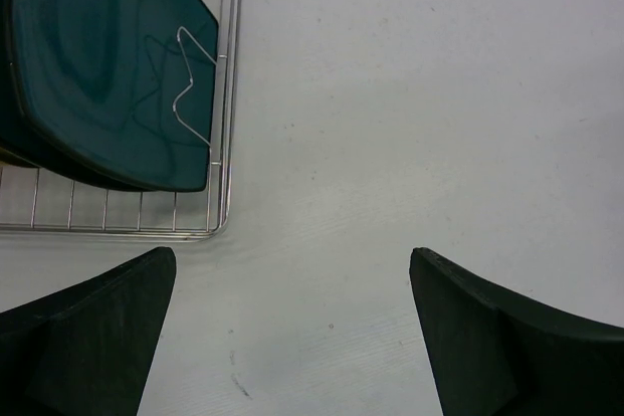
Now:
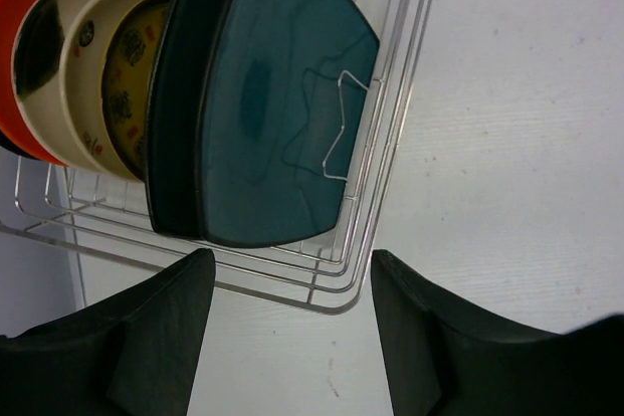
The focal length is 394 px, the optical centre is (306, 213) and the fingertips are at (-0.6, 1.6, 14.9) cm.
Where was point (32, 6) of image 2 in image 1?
out of view
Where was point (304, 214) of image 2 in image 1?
[167, 167]
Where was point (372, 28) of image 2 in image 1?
[212, 14]
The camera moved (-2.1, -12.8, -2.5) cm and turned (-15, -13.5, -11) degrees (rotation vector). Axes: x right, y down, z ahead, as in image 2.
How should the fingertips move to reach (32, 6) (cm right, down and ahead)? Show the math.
In image 1: out of view, so can't triangulate
Depth ≈ 25.6 cm
Right of the camera ≈ -18.0 cm
Down from the camera ≈ -13.6 cm
Offset = (right, down, depth) - fingertips = (-18.0, -13.6, 25.6) - (-0.6, 1.6, 14.9) = (-17.4, -15.2, 10.7) cm
Is that point where the fingertips would close? no
